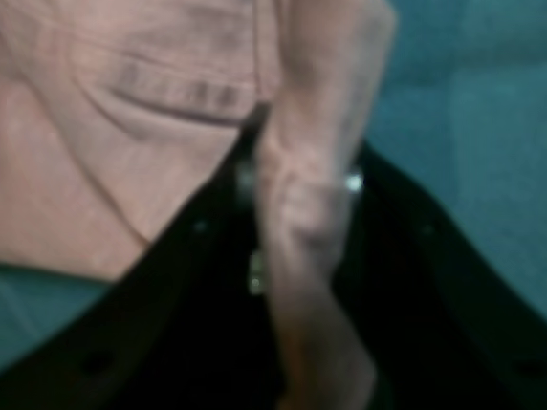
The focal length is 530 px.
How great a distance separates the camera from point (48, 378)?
0.06m

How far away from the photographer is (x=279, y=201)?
3.58 inches

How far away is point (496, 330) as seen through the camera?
0.06 meters

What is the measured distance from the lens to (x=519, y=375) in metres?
0.05

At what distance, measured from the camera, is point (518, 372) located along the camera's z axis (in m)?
0.05

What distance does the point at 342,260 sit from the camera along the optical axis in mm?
96
